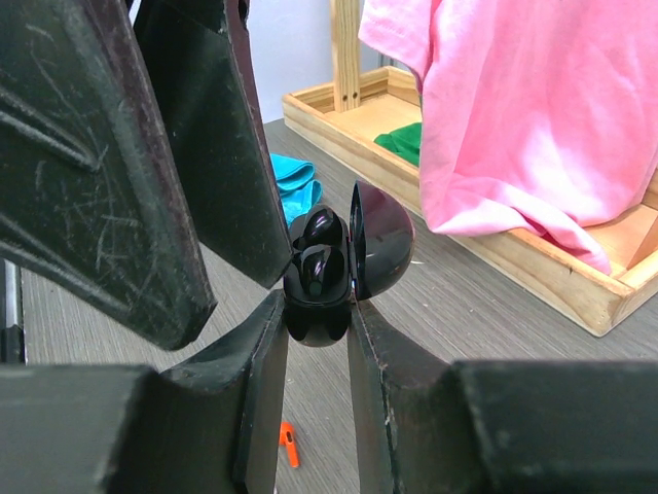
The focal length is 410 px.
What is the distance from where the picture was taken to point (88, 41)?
0.064m

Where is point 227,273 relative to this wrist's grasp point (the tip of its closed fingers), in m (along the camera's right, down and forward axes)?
(-0.101, 0.006, 0.288)

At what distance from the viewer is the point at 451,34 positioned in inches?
10.71

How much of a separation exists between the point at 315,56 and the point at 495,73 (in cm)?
48.0

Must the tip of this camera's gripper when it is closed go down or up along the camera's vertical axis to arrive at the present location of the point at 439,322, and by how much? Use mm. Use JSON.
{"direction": "down", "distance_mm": 48}

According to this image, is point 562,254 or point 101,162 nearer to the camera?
point 101,162

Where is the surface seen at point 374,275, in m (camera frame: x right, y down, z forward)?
(0.014, 0.006, 0.107)

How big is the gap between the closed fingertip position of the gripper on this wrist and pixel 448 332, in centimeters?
24.8

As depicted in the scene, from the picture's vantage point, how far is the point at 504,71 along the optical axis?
1.184 ft

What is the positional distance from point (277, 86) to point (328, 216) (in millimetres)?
690

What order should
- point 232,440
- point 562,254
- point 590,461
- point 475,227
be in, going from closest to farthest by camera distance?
point 590,461 → point 232,440 → point 562,254 → point 475,227

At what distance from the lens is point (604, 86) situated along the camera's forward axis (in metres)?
0.377

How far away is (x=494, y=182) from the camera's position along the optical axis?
42.4 cm

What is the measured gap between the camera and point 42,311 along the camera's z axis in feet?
1.352

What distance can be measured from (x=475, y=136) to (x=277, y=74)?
17.72 inches

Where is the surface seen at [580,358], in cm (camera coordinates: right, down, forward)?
(21.5, 8.9, 33.4)

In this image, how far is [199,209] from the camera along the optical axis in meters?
0.119

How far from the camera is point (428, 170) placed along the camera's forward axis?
34.2 centimetres

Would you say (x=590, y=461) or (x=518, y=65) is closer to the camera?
(x=590, y=461)

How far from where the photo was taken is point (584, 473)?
0.094 feet

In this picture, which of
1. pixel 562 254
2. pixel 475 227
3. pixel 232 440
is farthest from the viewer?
pixel 475 227

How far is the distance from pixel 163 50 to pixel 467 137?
35.9cm

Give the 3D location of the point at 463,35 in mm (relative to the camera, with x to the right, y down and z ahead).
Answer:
(95, -147, 272)

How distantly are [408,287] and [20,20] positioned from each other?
37.3 centimetres

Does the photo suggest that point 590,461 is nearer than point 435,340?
Yes

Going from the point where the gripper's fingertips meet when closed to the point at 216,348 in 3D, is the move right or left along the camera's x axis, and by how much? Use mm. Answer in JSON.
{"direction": "left", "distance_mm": 22}

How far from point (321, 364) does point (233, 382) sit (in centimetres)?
29.0
